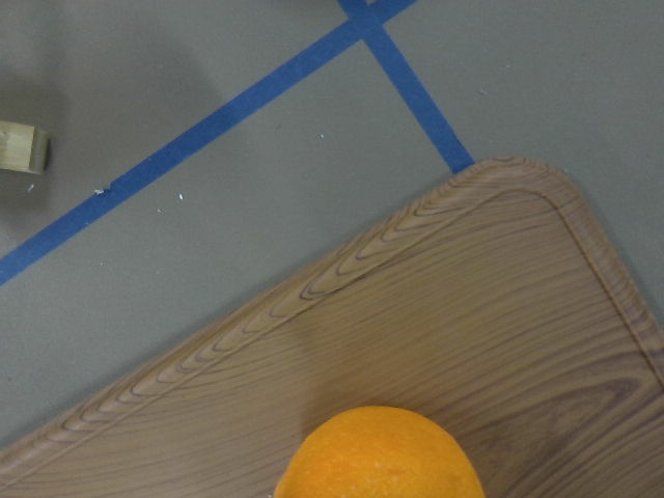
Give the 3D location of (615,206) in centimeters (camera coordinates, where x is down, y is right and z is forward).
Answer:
(-1.8, 11.8, 20.0)

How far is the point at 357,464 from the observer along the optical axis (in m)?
0.15

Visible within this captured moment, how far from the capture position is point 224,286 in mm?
209

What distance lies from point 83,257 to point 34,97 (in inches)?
2.94

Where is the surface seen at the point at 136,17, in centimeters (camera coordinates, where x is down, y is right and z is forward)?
(-10.3, -8.6, 21.1)

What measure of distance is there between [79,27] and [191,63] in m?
0.05

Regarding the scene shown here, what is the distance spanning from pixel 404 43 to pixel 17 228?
18.8cm

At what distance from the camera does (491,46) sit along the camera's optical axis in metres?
0.20

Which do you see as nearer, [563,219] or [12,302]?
[563,219]

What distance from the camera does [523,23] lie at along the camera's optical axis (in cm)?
20.4

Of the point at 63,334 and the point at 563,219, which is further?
the point at 63,334

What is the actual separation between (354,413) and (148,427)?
3.46 inches

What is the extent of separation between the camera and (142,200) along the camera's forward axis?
211 millimetres

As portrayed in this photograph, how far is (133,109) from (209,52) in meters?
0.04

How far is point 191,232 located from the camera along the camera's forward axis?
0.21 metres

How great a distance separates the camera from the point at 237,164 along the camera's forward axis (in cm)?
20.9

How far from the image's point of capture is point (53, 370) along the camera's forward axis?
21.3cm

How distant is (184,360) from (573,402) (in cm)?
15.8

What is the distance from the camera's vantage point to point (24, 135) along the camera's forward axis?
0.639ft

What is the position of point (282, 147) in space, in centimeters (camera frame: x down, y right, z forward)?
(-4.5, -2.1, 20.8)
